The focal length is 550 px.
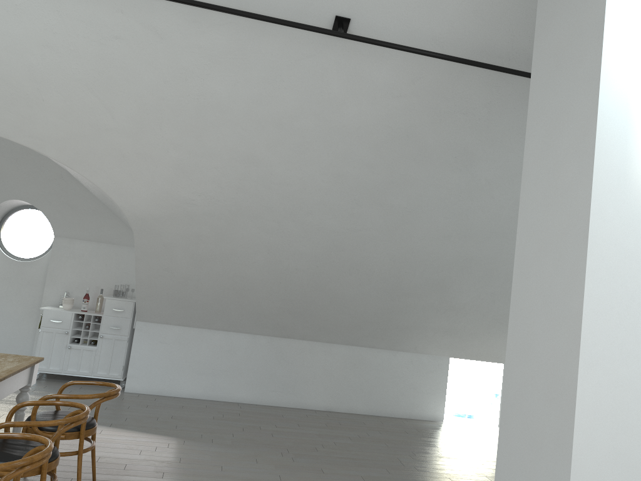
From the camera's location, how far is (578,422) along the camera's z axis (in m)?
2.75

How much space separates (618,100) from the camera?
117 inches

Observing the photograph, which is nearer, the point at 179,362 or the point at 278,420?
the point at 278,420

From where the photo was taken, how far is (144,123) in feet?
16.0

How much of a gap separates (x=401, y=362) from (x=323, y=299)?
1.79m

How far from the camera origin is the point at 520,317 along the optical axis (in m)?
3.36

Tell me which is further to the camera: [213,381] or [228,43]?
[213,381]

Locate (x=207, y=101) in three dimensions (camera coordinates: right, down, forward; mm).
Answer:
(-960, -1042, 4714)

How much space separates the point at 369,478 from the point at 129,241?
4764mm

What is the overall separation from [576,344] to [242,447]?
3690 mm

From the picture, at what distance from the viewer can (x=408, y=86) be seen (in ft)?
15.1

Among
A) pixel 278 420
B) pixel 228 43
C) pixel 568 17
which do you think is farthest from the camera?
pixel 278 420

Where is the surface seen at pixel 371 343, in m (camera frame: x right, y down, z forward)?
(0.71, 1.66, 7.69)

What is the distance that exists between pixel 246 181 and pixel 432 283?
2.66 metres

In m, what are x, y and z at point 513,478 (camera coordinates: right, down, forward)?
(1.11, 1.46, 3.18)

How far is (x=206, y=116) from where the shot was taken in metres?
4.84

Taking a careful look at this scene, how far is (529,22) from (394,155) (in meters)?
1.59

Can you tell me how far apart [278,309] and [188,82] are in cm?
338

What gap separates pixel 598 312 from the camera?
282cm

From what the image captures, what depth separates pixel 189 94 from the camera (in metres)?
4.67

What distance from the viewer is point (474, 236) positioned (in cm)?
603

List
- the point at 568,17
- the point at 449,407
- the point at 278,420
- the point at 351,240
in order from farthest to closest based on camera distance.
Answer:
1. the point at 449,407
2. the point at 278,420
3. the point at 351,240
4. the point at 568,17

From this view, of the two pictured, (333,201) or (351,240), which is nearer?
(333,201)
